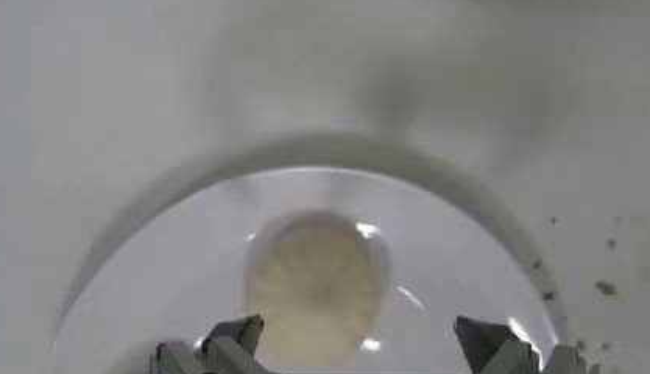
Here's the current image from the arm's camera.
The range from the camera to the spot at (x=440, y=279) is thirteen inches.
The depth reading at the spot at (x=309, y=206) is twelve inches.
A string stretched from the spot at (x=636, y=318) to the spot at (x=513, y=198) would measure five inches.
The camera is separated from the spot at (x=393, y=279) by thirteen inches.
